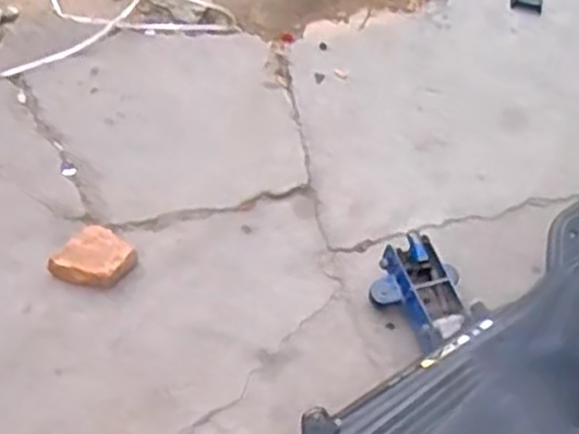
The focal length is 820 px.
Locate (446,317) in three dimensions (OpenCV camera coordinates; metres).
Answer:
(0.286, 0.183, 1.477)

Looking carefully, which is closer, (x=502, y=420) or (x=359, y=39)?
(x=502, y=420)

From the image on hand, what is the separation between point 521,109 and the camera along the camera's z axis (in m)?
1.929

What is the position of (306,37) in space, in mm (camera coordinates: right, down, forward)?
(44, -450, 2048)

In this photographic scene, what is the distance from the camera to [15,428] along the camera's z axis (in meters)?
1.429

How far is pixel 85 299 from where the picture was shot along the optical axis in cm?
155.6

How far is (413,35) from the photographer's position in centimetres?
203.7

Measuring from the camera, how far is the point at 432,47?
2010 millimetres

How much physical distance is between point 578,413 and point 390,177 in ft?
2.524

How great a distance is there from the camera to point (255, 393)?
1.465m

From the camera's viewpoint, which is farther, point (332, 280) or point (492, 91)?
point (492, 91)

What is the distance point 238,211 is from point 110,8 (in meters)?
0.757

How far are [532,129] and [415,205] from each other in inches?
15.59

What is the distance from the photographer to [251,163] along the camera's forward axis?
1.754 m

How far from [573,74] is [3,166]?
4.430 feet

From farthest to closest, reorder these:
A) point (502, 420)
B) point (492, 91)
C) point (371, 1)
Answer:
1. point (371, 1)
2. point (492, 91)
3. point (502, 420)

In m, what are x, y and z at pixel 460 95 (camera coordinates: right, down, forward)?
(0.406, -0.288, 1.925)

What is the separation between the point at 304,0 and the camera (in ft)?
7.083

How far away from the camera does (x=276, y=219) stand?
167.7cm

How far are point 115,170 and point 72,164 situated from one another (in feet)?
0.309

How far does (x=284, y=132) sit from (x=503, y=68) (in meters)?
0.588

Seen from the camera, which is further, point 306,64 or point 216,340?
point 306,64

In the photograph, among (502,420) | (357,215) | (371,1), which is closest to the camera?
(502,420)
